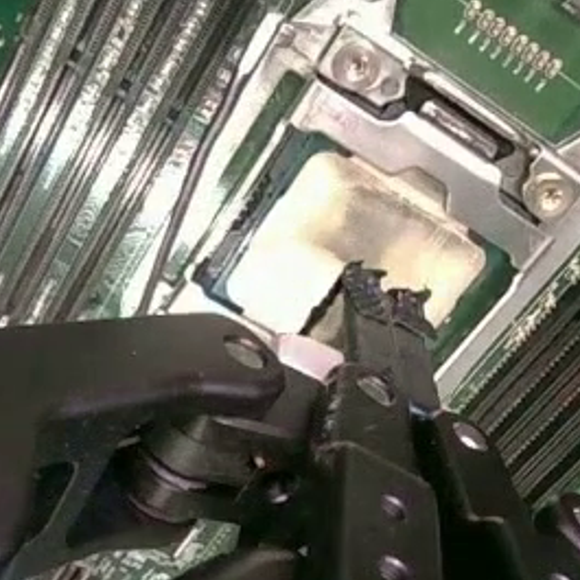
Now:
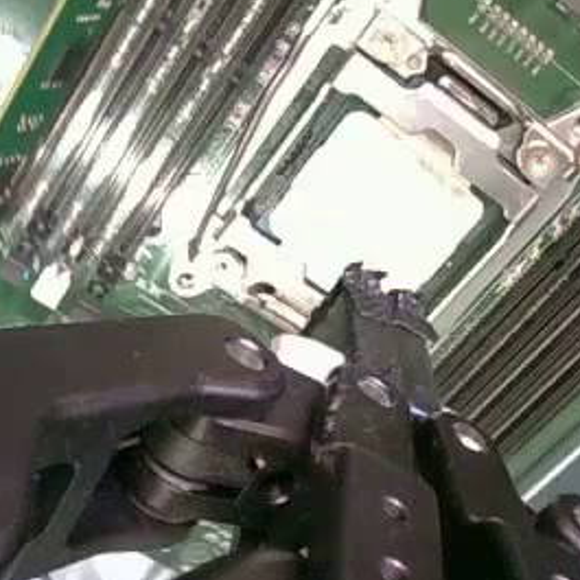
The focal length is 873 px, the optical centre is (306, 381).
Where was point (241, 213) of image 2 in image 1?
[193, 278]
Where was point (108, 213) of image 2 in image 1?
[34, 286]
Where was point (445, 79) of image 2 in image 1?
[429, 105]
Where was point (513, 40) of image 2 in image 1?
[510, 51]
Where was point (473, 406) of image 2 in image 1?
hidden
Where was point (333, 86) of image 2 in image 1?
[291, 122]
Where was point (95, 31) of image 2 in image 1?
out of view
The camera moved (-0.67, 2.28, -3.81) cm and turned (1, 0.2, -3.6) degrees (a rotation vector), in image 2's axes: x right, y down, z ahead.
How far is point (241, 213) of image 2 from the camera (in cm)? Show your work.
Match in image 1: (193, 278)
Lens distortion: small
Corrected for the turn = (193, 278) rotated by (-1, -0.2, 3.6) degrees = (196, 286)
Parallax in y = 286 - 213 = 73 px
Pixels from centre = 286 - 381 = -95 px
Depth = (focal length * move down - pixels from centre * move ahead) / parallax = (873 * 2.28 - (-95) * (-3.81)) / 73 = (1990.44 - 361.95) / 73 = 1628.49 / 73 = 22.3 cm
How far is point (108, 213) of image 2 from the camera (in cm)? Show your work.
Match in image 1: (34, 286)
Lens distortion: small
Corrected for the turn = (34, 286) rotated by (-1, -0.2, 3.6) degrees = (37, 284)
Parallax in x = 37 - 108 = -71 px
Pixels from centre = 37 - 306 = -269 px
Depth = (focal length * move right - pixels from centre * move ahead) / parallax = (873 * (-0.67) - (-269) * (-3.81)) / (-71) = (-584.91 - 1024.89) / (-71) = -1609.8 / (-71) = 22.7 cm
